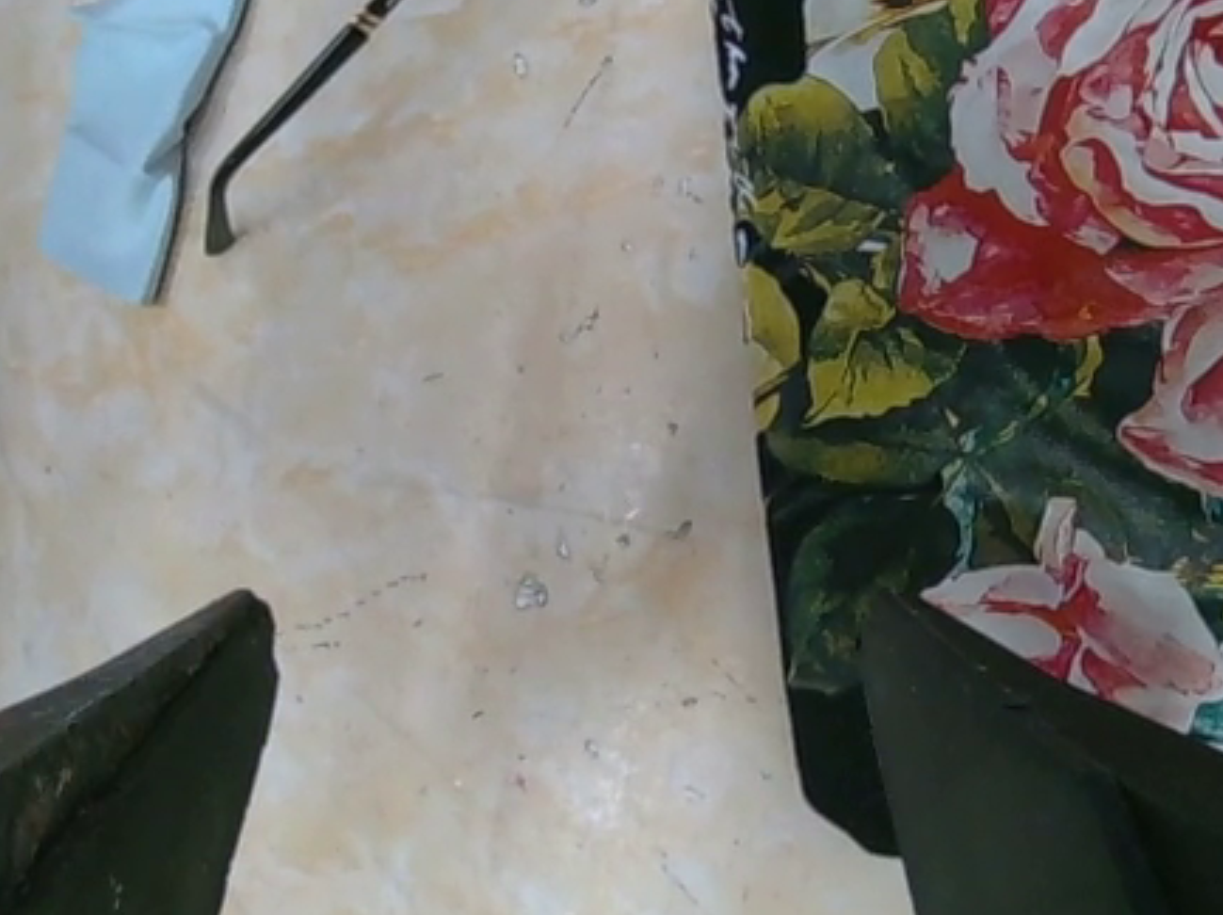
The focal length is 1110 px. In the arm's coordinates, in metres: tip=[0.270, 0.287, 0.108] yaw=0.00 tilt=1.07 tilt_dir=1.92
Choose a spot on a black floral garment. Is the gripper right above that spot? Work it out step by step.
Black floral garment: pixel (1114, 69)
Where the gripper would land: (790, 598)
Offset right in the image ≈ 0.063 m
Offset up in the image ≈ 0.088 m
Image right, in the arm's axes = (cos(yaw), sin(yaw)) = (cos(0.00), sin(0.00)) = (1.000, 0.000)
Image up, in the arm's axes = (-sin(yaw), cos(yaw)) = (0.000, 1.000)
Move = offset right * image right + offset up * image up = 0.063 * (1.000, 0.000) + 0.088 * (0.000, 1.000) = (0.063, 0.088) m
Goal = tip + move = (0.270, 0.287) + (0.063, 0.088) = (0.333, 0.375) m
Length of the move = sqrt(0.063^2 + 0.088^2) = 0.108 m
Lined up (within 0.02 m)? 0.108 >= 0.02, so no
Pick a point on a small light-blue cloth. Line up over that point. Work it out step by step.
Small light-blue cloth: pixel (159, 35)
Where the gripper would land: (790, 598)
Offset right in the image ≈ -0.198 m
Offset up in the image ≈ 0.164 m
Image right, in the arm's axes = (cos(yaw), sin(yaw)) = (cos(0.00), sin(0.00)) = (1.000, 0.000)
Image up, in the arm's axes = (-sin(yaw), cos(yaw)) = (0.000, 1.000)
Move = offset right * image right + offset up * image up = -0.198 * (1.000, 0.000) + 0.164 * (0.000, 1.000) = (-0.198, 0.164) m
Goal = tip + move = (0.270, 0.287) + (-0.198, 0.164) = (0.072, 0.451) m
Length of the move = sqrt((-0.198)^2 + 0.164^2) = 0.257 m
Lined up to begin with (within 0.02 m)? 0.257 >= 0.02, so no
